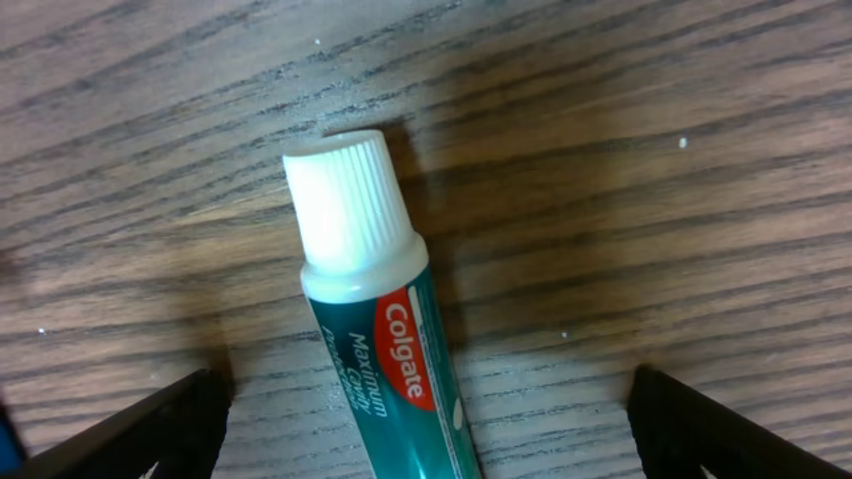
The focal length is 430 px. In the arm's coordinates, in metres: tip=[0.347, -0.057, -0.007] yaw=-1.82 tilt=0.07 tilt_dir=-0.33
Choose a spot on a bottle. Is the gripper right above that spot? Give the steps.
Bottle: at (368, 288)
Going straight down, the gripper lands at: (421, 396)
Offset right in the picture ~ -0.008 m
Offset up in the picture ~ 0.036 m
Picture right, in the arm's axes = (cos(yaw), sin(yaw)) = (cos(-1.82), sin(-1.82)) = (-0.247, -0.969)
Picture up, in the arm's axes = (-sin(yaw), cos(yaw)) = (0.969, -0.247)
Move = offset right * picture right + offset up * picture up = -0.008 * (-0.247, -0.969) + 0.036 * (0.969, -0.247) = (0.037, -0.001) m
Goal = tip + move = (0.347, -0.057) + (0.037, -0.001) = (0.384, -0.058) m
Distance to move = sqrt(0.037**2 + (-0.001)**2) = 0.037 m
Lined up (within 0.02 m)? 0.037 >= 0.02, so no
